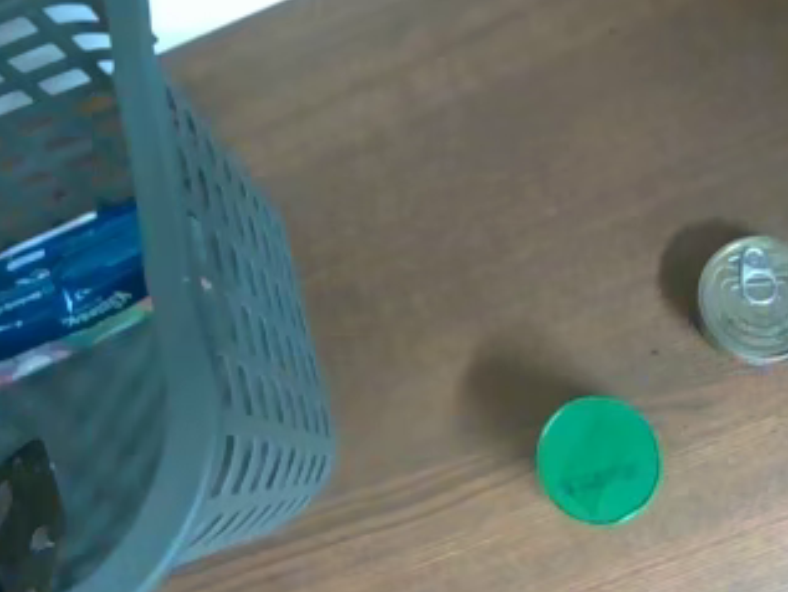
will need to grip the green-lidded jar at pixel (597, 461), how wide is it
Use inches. 2.5
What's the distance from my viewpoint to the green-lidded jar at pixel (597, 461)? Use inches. 16.8
